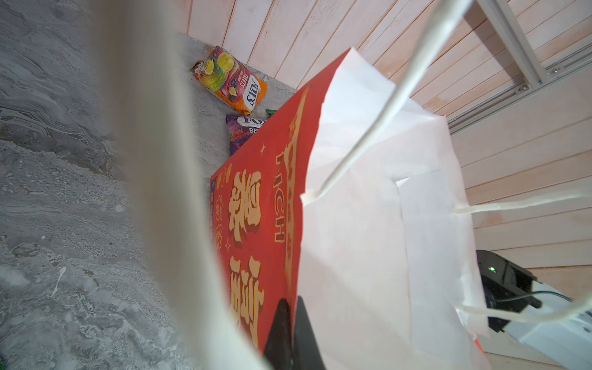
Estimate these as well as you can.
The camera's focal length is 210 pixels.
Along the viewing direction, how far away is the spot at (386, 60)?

Roughly 0.536 metres.

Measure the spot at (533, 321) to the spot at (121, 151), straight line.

I get 0.560 metres.

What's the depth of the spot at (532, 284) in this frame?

It's roughly 0.250 metres from the lens.

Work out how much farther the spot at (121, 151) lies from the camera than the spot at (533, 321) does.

Depth difference is 0.100 metres.

